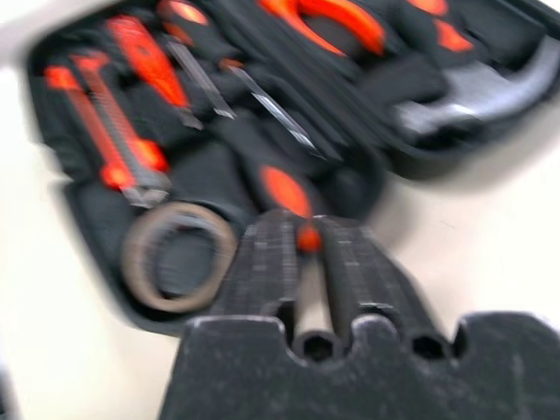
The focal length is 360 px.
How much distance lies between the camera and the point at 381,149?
7.13 inches

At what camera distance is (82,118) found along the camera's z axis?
223 mm

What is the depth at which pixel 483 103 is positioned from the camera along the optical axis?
18.7 centimetres

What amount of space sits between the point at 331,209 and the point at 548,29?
0.535 ft

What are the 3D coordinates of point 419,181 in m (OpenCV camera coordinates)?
(0.071, -0.014, 0.184)

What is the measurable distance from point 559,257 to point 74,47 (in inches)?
12.59

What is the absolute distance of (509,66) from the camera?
7.96 inches

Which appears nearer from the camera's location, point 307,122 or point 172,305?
point 172,305

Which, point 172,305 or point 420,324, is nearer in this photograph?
point 420,324

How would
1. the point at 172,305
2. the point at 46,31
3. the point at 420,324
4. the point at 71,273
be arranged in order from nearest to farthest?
the point at 420,324 → the point at 172,305 → the point at 71,273 → the point at 46,31

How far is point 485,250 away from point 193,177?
0.475 feet

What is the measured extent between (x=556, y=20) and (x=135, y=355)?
283 millimetres

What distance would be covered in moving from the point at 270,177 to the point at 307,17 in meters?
0.13

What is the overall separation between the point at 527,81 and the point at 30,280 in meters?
0.28

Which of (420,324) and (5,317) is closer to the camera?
(420,324)

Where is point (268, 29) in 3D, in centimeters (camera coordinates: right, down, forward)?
(-0.8, -11.6, 23.5)

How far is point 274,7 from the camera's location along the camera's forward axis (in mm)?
248

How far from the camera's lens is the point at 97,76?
24.2 cm

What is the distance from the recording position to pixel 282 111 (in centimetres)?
20.9

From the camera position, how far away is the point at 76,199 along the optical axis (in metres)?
0.19

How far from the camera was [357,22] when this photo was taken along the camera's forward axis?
9.09 inches

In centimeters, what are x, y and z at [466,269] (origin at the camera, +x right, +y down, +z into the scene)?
(8.3, 2.6, 16.1)

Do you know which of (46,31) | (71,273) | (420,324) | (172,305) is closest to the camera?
(420,324)
